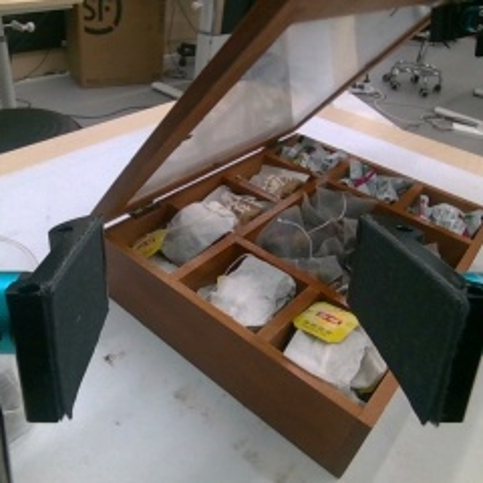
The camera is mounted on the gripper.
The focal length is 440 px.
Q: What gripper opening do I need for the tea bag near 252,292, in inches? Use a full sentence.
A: In reality, the tea bag near 252,292 is 1.4 in wide.
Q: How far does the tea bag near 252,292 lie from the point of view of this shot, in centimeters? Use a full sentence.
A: In camera coordinates, the tea bag near 252,292 has a depth of 25.5 cm.
